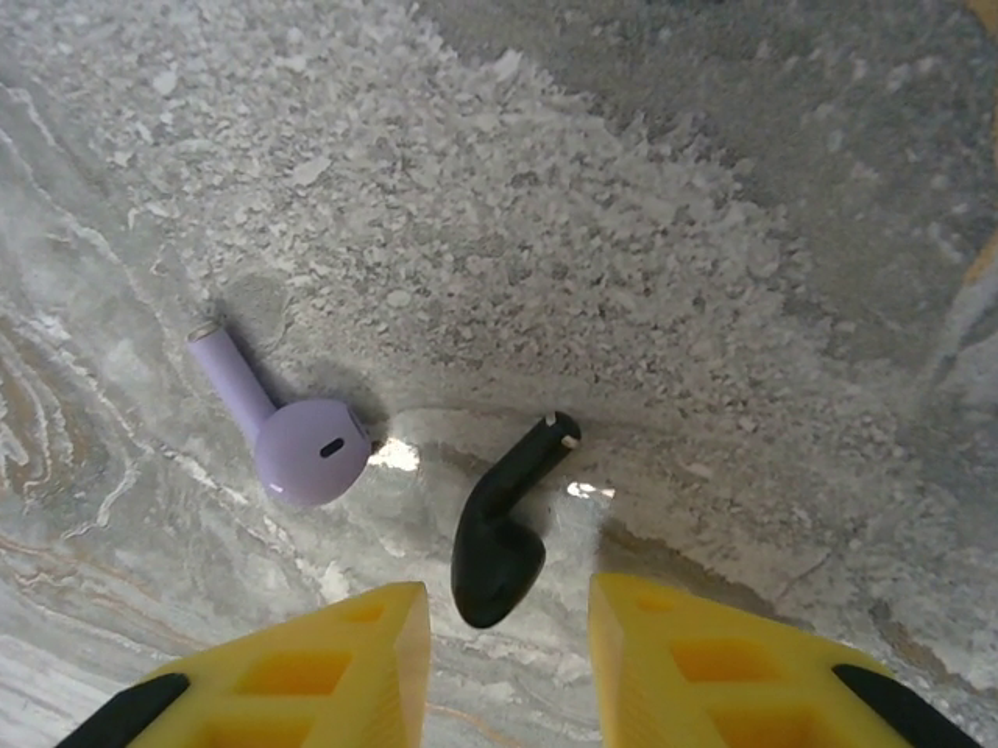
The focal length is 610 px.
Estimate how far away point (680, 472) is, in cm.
8.6
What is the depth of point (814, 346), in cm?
7.5
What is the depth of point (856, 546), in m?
0.084
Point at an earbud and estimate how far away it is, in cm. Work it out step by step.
Pixel: (496, 561)
Edge pixels: (476, 627), (536, 424)
Apparent size = sqrt((536 - 476)**2 + (627 - 424)**2) = 212 px
Real size ~ 3.1 cm
Depth = focal length * real size / apparent size = 610 * 3.1 / 212 = 8.9 cm
